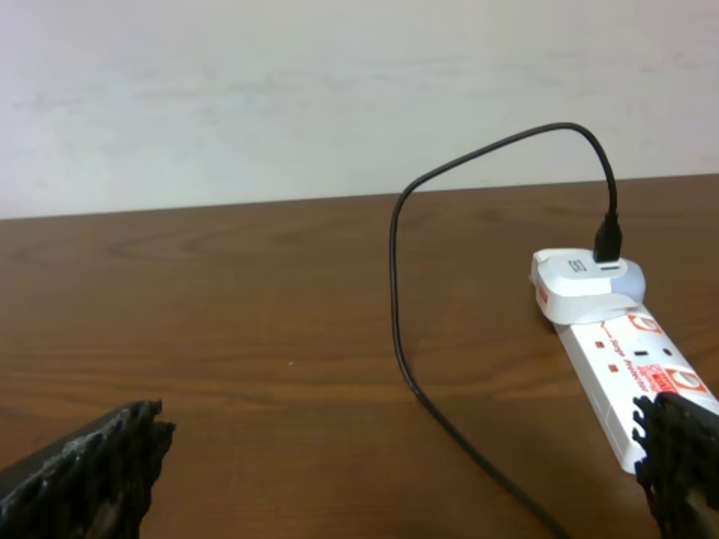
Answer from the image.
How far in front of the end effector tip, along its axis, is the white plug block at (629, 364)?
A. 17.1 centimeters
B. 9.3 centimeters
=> A.
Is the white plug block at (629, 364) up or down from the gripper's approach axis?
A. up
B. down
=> B.
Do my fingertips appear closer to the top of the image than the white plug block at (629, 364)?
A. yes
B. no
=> B.
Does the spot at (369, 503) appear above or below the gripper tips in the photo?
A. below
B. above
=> A.
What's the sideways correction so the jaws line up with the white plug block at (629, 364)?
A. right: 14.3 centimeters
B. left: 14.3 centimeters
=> A.
